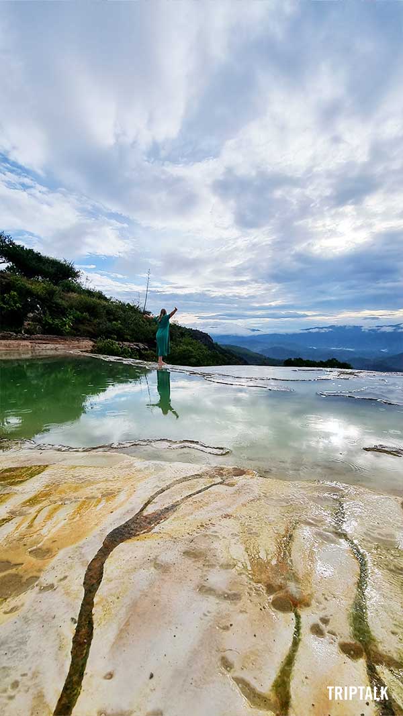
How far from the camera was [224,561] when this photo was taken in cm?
149

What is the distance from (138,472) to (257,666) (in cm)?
159

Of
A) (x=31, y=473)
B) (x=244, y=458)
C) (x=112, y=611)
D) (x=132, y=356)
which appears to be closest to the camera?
(x=112, y=611)

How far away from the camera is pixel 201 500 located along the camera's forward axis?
204 centimetres

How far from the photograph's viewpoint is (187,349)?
14203 mm

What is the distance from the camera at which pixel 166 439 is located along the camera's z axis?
328 cm

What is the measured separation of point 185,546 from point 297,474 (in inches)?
51.6

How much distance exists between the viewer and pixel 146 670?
3.28 ft

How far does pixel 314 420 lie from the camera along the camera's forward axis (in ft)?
13.2

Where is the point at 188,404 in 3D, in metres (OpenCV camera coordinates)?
(-0.21, 0.74, 4.83)

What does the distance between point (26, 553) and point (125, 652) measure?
2.60 feet

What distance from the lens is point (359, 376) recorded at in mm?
8156

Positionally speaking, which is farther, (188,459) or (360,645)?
(188,459)

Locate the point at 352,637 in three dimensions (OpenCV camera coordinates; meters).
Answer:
(0.57, 1.05, 1.13)

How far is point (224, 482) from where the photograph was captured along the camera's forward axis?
2314 mm

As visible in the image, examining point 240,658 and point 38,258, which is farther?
point 38,258

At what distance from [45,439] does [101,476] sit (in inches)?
51.0

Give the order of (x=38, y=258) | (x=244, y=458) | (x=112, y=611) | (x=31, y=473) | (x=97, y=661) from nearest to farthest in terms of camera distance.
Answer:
(x=97, y=661) < (x=112, y=611) < (x=31, y=473) < (x=244, y=458) < (x=38, y=258)

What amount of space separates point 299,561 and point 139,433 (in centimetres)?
231

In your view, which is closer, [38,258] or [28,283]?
[28,283]

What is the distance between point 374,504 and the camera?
6.68 feet

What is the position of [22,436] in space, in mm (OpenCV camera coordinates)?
(-1993, 875, 3359)

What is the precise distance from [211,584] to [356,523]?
101cm
